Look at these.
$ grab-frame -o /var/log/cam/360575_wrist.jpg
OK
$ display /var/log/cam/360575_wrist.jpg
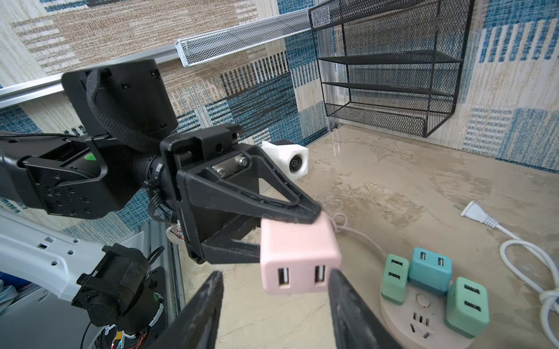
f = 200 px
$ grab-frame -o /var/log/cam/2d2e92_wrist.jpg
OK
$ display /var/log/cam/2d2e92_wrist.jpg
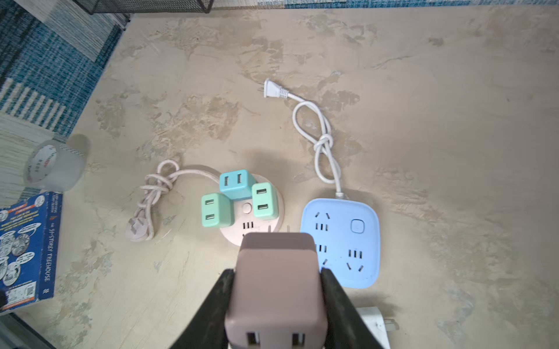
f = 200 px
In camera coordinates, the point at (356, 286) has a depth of 232 mm.
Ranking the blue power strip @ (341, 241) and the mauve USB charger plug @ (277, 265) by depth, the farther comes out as the blue power strip.
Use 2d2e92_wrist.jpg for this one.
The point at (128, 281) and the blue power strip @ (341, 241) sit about 359 mm from each other.
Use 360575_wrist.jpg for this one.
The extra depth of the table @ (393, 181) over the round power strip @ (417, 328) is 240 mm.
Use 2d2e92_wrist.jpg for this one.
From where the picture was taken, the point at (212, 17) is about 469 mm away.
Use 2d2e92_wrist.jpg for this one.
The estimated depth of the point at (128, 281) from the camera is 337 mm.
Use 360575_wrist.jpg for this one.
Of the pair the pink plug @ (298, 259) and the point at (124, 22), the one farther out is the point at (124, 22).
